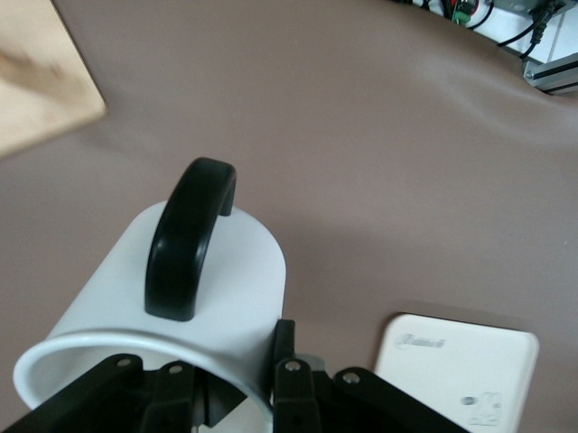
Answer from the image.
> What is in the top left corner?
It is part of a light wooden board with a rounded corner.
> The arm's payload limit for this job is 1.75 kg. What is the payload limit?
1.75 kg
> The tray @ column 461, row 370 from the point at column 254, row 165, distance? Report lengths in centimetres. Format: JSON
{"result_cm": 49.4}
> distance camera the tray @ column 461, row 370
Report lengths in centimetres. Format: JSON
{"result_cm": 59.9}
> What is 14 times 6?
It's 84.
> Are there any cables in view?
Yes, at the top right.
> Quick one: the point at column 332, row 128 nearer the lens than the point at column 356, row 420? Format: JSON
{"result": false}
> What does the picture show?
A black gripper is at a white mug with a black handle, above a brownish surface with a white rounded object and a light wooden board nearby.
